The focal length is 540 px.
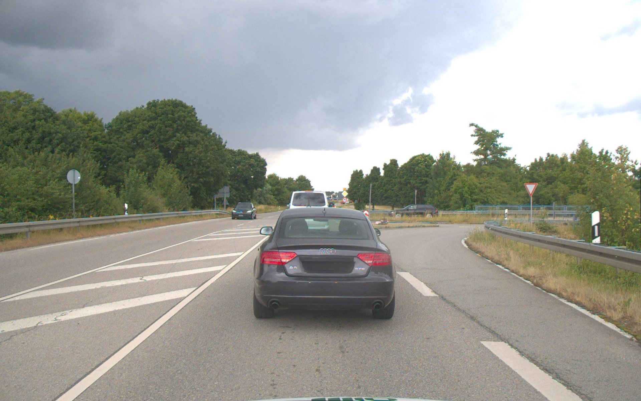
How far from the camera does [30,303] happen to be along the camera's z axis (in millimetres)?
7871

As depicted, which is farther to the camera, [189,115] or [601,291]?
[189,115]

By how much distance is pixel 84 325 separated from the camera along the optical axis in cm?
653

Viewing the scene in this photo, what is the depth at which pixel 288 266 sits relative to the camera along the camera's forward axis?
20.0 feet

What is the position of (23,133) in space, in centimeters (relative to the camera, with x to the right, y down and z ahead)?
(-2608, -523, 4651)

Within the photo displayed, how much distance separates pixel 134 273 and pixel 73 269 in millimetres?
1653

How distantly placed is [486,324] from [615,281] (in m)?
3.43

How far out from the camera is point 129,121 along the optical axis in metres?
61.2

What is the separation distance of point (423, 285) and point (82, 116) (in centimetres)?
5825

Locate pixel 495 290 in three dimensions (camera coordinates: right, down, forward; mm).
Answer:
(2968, 1544, 9397)

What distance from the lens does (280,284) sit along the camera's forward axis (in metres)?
6.02

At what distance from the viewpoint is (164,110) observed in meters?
57.5

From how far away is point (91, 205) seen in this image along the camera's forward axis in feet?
90.0

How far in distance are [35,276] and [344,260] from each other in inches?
300

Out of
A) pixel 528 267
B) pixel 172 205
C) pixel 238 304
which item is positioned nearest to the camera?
pixel 238 304

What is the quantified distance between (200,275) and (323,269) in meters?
5.67

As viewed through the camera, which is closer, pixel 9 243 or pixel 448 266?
pixel 448 266

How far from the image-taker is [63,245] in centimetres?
1843

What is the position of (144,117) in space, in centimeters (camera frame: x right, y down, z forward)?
(-1984, -829, 5897)

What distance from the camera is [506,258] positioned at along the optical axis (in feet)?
45.0

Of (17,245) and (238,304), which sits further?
(17,245)

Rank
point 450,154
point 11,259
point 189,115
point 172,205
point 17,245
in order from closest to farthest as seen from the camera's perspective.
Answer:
1. point 11,259
2. point 17,245
3. point 172,205
4. point 189,115
5. point 450,154

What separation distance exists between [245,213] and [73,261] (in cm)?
3451
